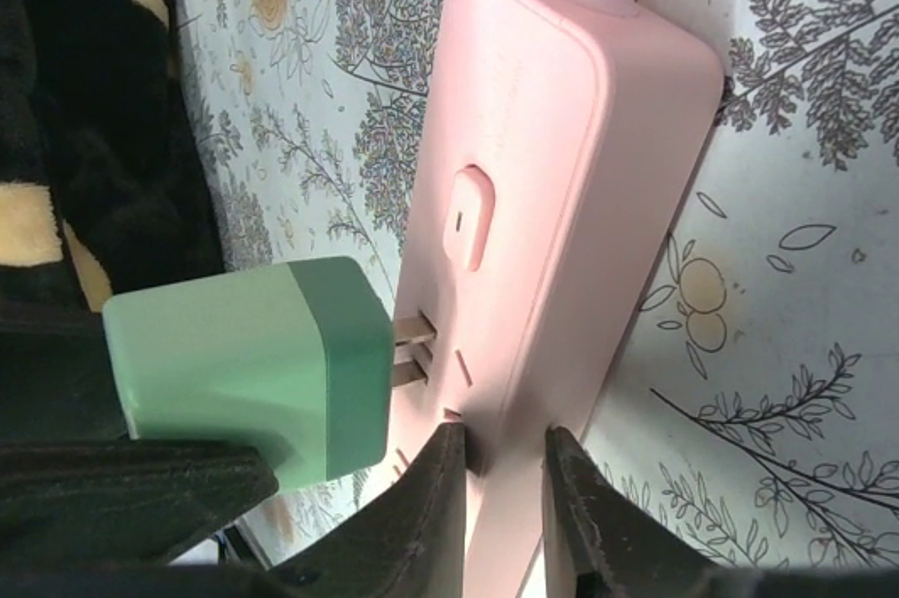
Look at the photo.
Prompt: If the pink power strip is struck on the side facing toward the teal plug, which way does it get knocked from the camera's view, right or left?
Response: Right

Prompt: Is the right half of the image free of the teal plug?
Response: Yes

